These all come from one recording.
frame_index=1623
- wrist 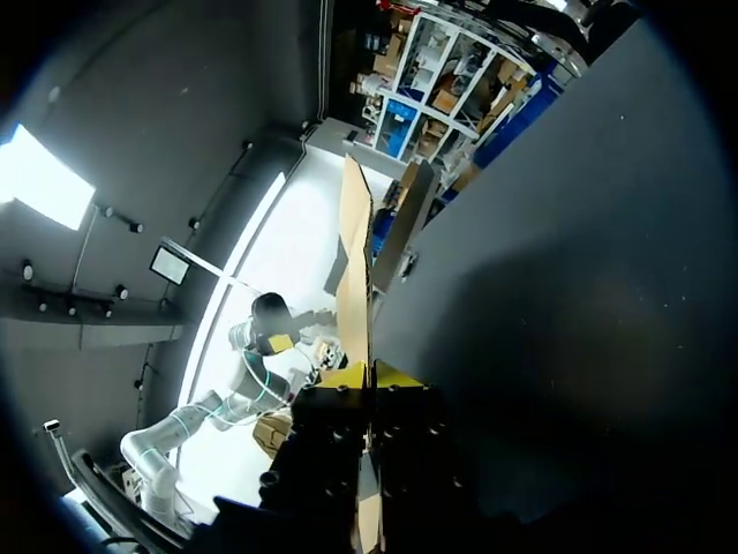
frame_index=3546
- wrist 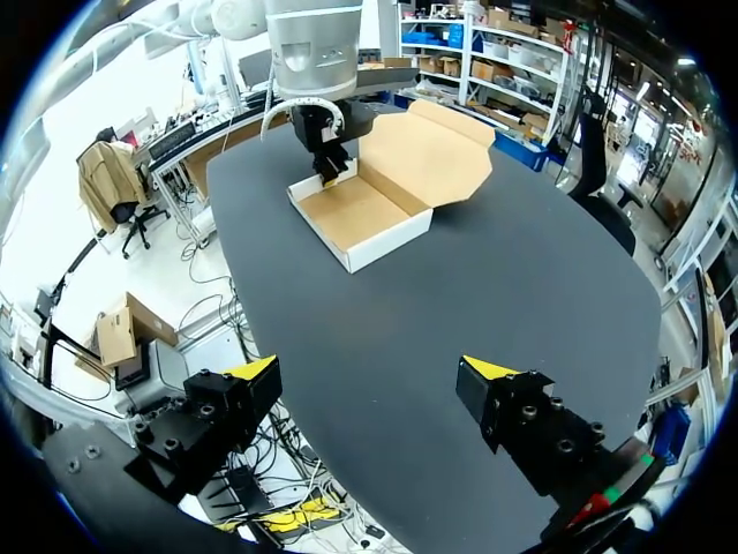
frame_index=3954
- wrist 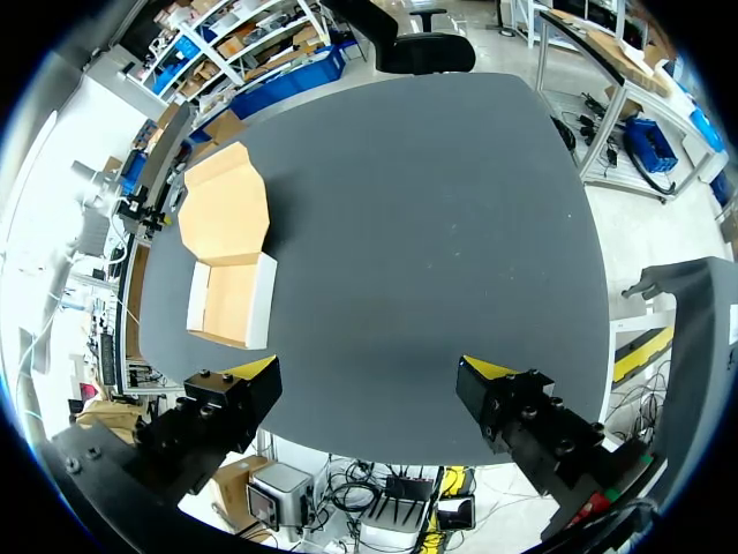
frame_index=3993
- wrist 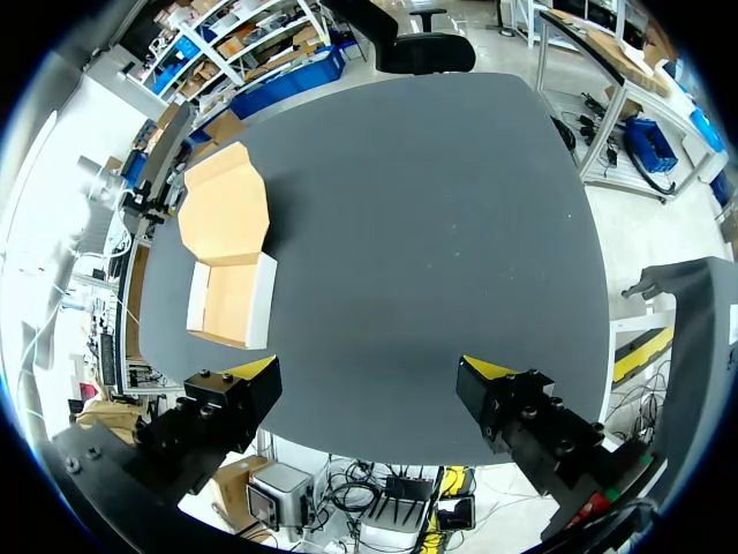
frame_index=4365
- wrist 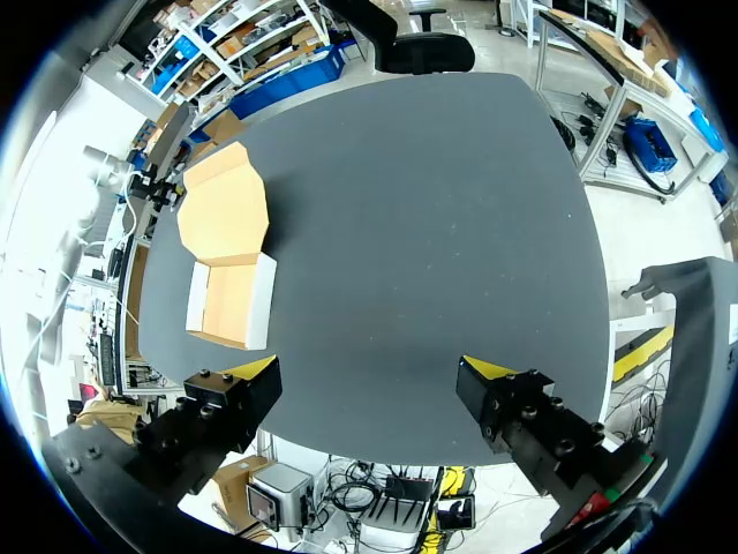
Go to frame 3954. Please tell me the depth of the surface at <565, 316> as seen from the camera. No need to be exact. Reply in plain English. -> It's about 0.2 m away.
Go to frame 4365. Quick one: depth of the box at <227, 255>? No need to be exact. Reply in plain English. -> About 0.4 m from the camera.
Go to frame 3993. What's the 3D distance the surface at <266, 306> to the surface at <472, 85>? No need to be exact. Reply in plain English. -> I get 0.6 m.
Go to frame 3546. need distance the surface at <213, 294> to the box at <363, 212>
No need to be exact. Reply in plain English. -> Estimated: 1.2 m.
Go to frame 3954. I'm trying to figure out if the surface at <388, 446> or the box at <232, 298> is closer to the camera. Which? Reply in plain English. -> The surface at <388, 446> sits closer.
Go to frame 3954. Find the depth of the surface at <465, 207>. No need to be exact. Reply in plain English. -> That's 0.3 m.
